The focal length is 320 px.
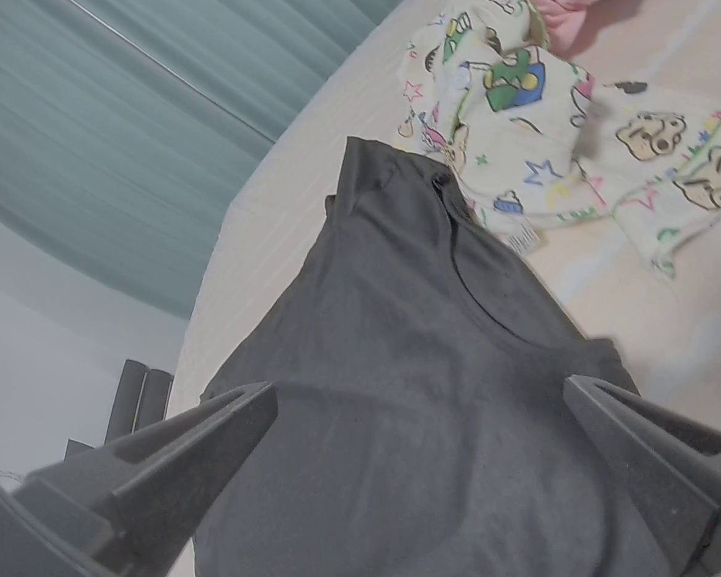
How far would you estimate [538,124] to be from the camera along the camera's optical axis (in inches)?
5.79

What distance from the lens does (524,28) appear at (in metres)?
0.167

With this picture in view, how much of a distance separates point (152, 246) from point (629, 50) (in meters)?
2.400

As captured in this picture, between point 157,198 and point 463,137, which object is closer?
point 463,137

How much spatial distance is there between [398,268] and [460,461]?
0.528 ft

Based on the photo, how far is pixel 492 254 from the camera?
203 mm

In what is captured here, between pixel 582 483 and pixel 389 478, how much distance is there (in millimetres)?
129

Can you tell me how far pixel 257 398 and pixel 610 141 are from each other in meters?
0.235

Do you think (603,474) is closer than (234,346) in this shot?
Yes

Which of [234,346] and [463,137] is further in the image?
[234,346]

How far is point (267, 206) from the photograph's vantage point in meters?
0.809

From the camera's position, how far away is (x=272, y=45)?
1.201 meters

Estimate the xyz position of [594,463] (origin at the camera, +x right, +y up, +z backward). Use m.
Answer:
(0.102, -0.086, -0.114)

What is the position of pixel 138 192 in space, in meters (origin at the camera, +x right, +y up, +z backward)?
(-1.338, 0.506, -1.651)

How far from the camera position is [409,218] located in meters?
0.289

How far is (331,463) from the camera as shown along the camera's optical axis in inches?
10.28

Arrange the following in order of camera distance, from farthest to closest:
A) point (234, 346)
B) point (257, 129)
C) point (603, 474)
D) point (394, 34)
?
point (257, 129) > point (394, 34) > point (234, 346) > point (603, 474)

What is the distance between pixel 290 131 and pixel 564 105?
3.894 ft

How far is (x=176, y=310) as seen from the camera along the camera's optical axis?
2.377 m

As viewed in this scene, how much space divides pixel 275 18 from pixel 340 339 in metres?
1.533

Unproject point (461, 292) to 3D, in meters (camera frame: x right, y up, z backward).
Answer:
(0.070, -0.004, -0.216)

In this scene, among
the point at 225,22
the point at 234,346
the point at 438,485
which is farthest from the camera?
the point at 225,22

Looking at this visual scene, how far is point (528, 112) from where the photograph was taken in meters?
0.148
